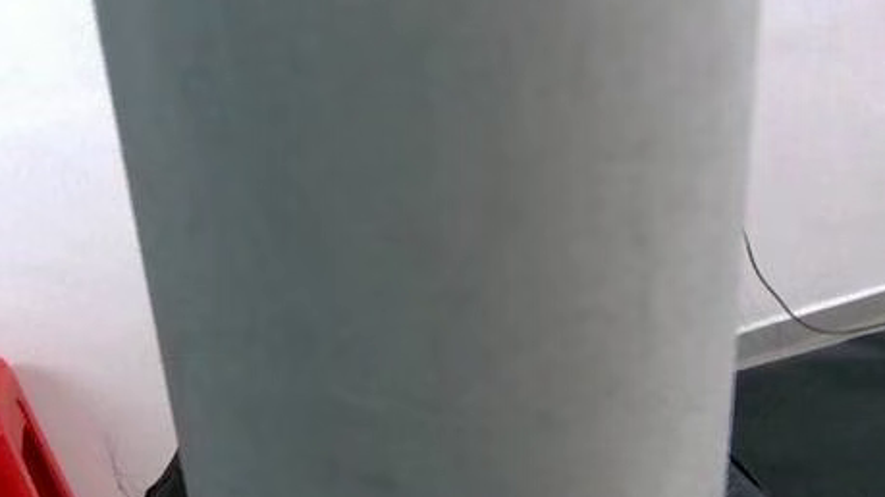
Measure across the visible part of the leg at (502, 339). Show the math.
Physical size: about 4.0 cm
Endpoints: (159, 339), (733, 339)
Size in the image = 733 - 159 = 574 px
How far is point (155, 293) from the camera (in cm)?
5.6
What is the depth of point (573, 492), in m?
0.049
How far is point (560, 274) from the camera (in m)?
0.046
